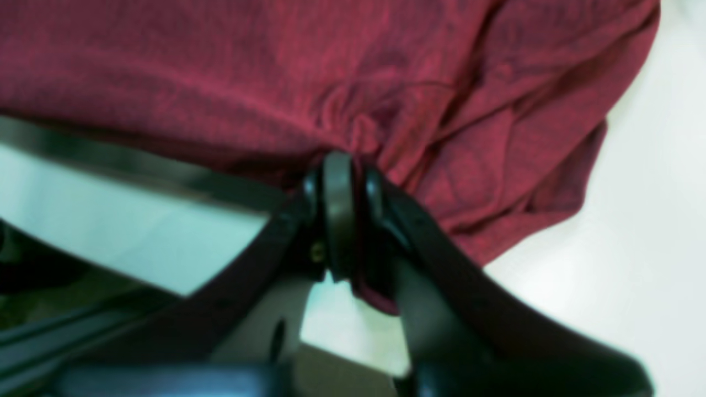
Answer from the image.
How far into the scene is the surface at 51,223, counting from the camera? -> Around 159 millimeters
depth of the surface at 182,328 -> Around 51 millimeters
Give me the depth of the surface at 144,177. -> Around 159 millimeters
